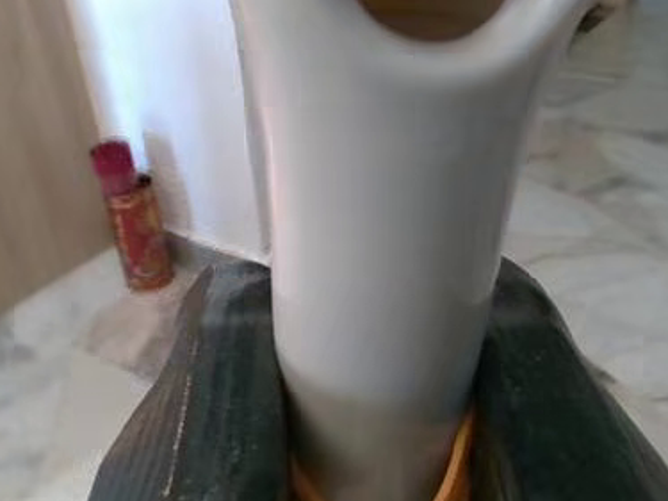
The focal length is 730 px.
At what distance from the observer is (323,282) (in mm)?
61

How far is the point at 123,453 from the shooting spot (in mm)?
61

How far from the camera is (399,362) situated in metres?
0.064

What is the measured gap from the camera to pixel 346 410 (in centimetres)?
6.7

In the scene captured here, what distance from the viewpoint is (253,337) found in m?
0.068

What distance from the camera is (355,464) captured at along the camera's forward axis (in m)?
0.070

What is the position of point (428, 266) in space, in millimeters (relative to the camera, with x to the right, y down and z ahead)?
(8, 1, 60)

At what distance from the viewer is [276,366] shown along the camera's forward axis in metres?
0.068

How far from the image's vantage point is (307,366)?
66 mm

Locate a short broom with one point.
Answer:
(391,177)
